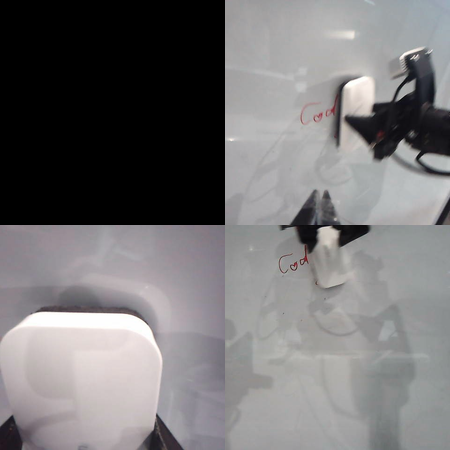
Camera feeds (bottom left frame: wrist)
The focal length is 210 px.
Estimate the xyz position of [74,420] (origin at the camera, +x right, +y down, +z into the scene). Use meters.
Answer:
(-0.016, 0.034, 0.087)

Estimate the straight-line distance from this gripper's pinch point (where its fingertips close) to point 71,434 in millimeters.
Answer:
9

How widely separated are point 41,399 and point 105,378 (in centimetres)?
2.7

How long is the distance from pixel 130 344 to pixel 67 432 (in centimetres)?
4.8

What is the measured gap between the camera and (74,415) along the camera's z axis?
0.281 feet

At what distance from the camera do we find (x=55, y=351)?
7.3 cm

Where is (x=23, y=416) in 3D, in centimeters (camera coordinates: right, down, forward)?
(-3.5, 3.1, 8.4)

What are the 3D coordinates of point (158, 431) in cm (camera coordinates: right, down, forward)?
(1.9, 3.8, 8.7)

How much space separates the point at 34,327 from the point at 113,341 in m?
0.027

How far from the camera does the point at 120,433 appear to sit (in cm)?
9.0

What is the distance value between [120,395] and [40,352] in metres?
0.034

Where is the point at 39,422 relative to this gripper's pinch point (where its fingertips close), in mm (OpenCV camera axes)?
(-18, -3, -10)

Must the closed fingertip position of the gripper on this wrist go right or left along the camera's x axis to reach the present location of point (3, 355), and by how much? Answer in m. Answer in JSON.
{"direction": "left", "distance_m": 0.026}

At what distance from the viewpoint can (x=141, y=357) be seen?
0.075 meters

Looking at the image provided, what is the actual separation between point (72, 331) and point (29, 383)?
2.7 centimetres

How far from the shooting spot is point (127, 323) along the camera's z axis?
73 mm

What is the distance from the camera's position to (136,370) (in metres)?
0.077

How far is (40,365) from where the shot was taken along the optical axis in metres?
0.075

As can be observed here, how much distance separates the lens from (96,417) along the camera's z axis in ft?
0.284

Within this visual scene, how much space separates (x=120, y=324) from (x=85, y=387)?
0.091 ft

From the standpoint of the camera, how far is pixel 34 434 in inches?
3.46
